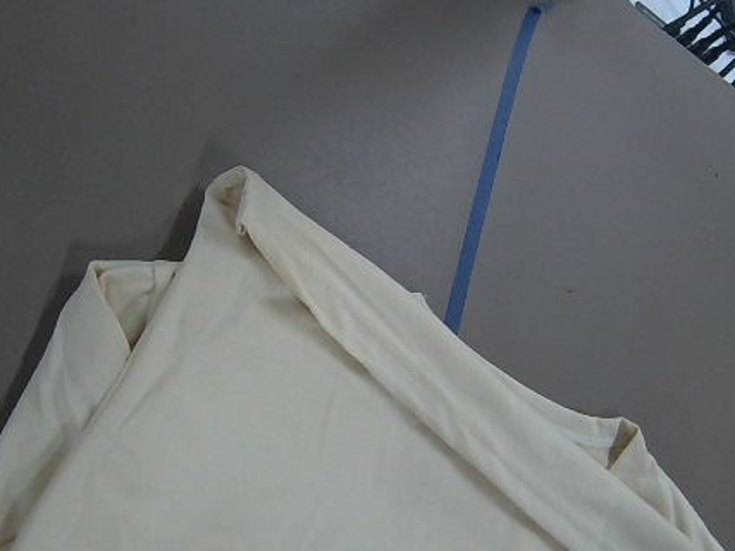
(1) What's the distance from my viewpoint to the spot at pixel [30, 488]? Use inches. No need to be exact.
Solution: 12 inches
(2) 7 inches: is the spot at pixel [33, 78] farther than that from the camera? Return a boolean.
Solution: True
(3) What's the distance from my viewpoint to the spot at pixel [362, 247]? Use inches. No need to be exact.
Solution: 15 inches
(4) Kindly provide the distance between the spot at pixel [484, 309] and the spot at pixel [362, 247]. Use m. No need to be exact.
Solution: 0.08 metres
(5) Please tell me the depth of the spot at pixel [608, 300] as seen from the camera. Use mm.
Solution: 476 millimetres
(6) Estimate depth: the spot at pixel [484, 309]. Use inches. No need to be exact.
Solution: 17 inches
